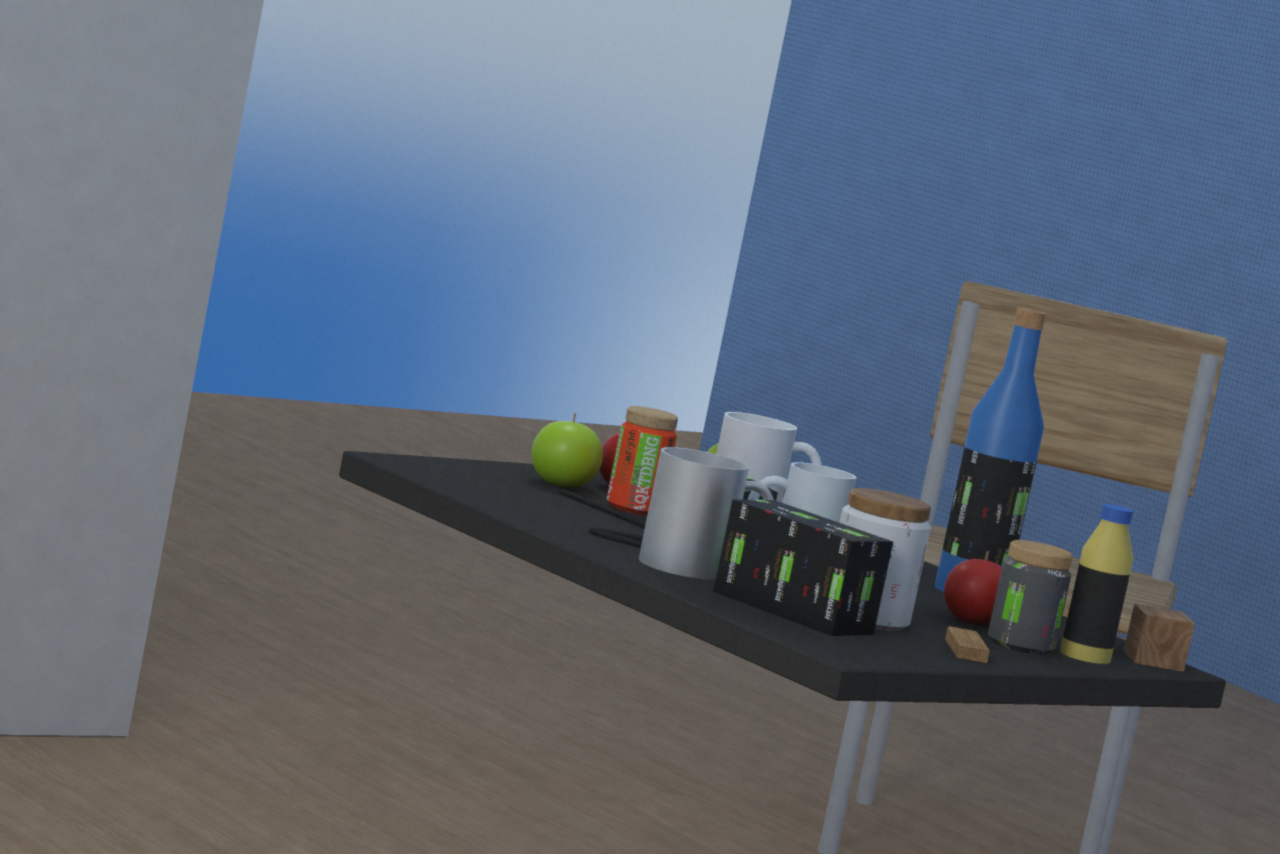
### Find the depth of the jar at x=639, y=457. In m, please.
About 3.93 m from the camera.

### distance point x=430, y=786 and the bottle at x=1100, y=589
In m, please.
Looks like 2.08 m.

### Is it point x=933, y=542 or the bottle at x=1100, y=589 that's farther from the camera?
Point x=933, y=542 sits farther back.

### Seen from the camera, which is farther off, the box at x=803, y=567 or point x=977, y=751?
Point x=977, y=751 is further away.

### How far are point x=1001, y=639 and the jar at x=639, y=457 from each other in m?
Close to 0.51 m.

